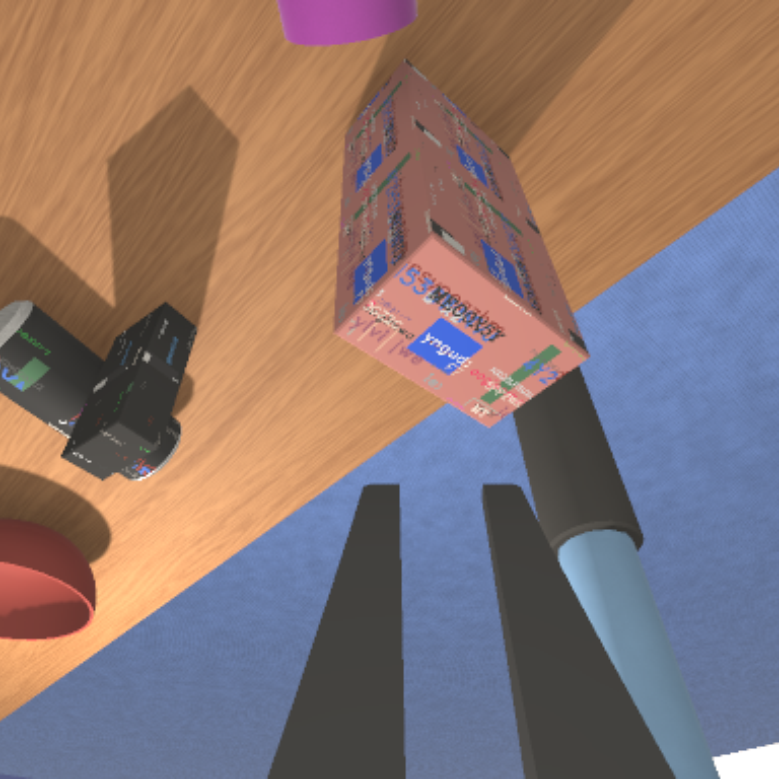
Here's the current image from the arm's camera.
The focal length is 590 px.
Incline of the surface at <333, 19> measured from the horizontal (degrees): 9 deg
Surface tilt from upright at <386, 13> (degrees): 56 deg
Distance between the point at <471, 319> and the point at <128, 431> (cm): 20.3 cm
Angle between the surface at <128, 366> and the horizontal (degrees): 90 deg
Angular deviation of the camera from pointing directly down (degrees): 45 deg
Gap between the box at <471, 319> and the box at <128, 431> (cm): 15.5 cm
